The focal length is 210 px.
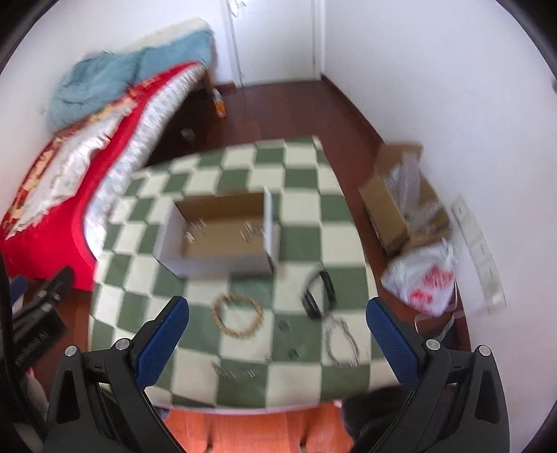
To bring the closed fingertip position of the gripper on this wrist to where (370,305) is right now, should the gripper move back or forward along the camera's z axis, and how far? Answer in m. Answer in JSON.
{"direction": "back", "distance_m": 0.030}

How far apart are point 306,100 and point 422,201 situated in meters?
1.323

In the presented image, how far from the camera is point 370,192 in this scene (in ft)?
2.628

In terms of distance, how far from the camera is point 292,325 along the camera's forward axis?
0.966 feet

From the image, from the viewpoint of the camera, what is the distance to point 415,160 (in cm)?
72.4

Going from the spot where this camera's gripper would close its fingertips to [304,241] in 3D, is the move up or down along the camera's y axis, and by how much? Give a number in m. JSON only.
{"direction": "up", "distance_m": 0.029}

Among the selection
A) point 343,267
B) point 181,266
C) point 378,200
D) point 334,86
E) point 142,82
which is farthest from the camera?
point 334,86

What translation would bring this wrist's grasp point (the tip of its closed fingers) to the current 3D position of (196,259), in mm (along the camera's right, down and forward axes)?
(-113, -5, 157)

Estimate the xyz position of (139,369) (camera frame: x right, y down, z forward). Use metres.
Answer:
(-0.050, 0.048, 0.055)

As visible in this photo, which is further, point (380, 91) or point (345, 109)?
point (345, 109)

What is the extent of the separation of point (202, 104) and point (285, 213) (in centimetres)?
190.4

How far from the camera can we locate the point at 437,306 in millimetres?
573

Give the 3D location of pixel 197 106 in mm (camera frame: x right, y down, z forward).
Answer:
(-742, -1226, 1650)

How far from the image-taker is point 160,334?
7.4cm

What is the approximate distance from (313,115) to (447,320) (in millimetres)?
1504

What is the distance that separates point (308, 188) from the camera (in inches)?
16.76

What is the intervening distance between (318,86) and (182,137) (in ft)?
4.573

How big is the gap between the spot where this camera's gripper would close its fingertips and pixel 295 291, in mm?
199

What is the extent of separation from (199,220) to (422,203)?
85.6cm

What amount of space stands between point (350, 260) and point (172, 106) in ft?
3.522

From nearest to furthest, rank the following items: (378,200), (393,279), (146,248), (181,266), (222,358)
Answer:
(222,358)
(181,266)
(146,248)
(393,279)
(378,200)

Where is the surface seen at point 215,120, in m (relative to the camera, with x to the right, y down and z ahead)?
(-0.480, -0.908, 1.450)

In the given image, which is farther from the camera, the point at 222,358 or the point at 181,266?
the point at 181,266

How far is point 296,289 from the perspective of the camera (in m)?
0.322

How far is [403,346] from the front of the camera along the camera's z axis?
6.7 centimetres

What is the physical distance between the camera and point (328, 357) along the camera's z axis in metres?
0.265
